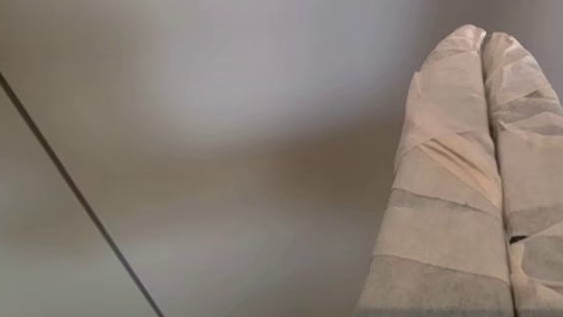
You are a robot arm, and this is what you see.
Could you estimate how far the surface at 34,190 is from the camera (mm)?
526 millimeters.
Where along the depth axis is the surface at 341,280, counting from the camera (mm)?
779 millimeters.
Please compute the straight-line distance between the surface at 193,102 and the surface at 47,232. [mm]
167 millimeters.
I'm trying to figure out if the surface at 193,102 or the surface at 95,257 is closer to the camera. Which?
The surface at 193,102.
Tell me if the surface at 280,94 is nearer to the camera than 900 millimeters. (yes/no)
Yes.
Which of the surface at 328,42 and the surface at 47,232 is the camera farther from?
The surface at 47,232.
